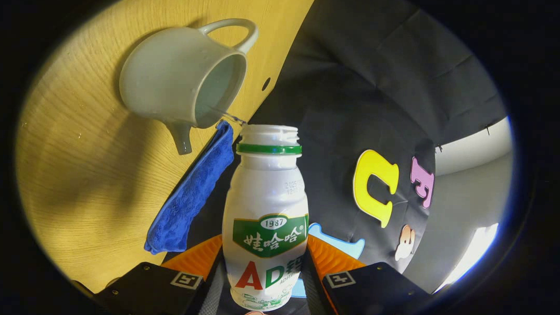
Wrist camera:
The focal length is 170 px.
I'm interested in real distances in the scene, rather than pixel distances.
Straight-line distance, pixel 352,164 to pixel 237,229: 58.7 centimeters.
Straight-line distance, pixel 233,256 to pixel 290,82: 67.4 centimeters.
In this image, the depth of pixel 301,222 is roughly 8.4 centimeters.
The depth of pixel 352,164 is 58.3 centimeters.
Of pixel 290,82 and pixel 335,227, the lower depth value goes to pixel 335,227.
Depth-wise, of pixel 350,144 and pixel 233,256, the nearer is pixel 233,256.
